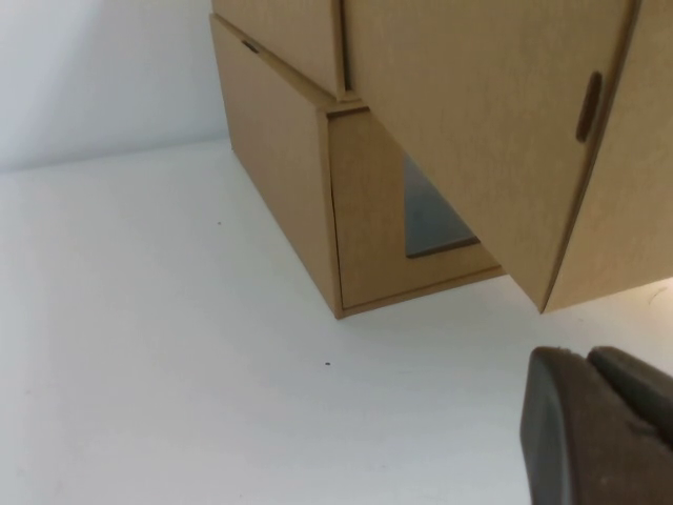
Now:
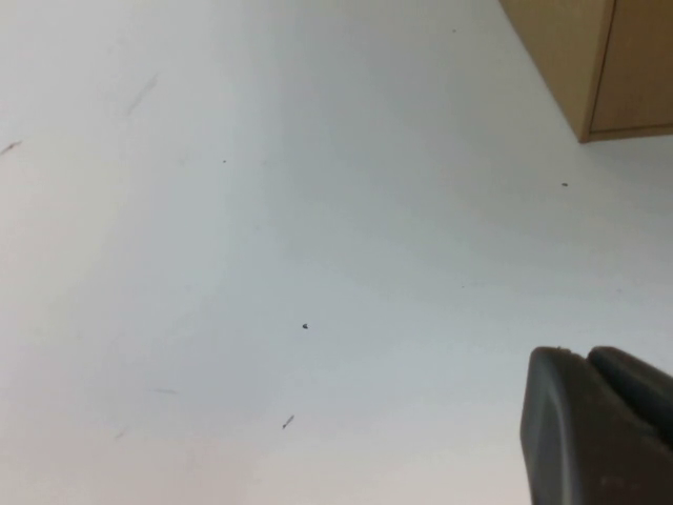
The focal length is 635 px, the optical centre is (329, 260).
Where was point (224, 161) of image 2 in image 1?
out of view
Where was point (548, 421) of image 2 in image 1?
on the gripper
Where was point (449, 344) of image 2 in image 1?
out of view
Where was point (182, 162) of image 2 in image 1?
out of view
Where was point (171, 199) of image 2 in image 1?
out of view
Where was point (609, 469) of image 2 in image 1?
on the gripper
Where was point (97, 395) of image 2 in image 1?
out of view
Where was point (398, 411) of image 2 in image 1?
out of view
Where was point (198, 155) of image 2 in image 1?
out of view
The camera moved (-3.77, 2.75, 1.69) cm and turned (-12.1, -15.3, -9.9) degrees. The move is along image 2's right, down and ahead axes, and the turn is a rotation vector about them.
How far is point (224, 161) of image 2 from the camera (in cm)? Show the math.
In image 1: out of view, so can't triangulate
Estimated depth ≈ 35.5 cm
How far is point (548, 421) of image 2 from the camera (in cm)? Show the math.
In image 1: it moves with the camera, so can't triangulate
Estimated depth ≈ 10.1 cm
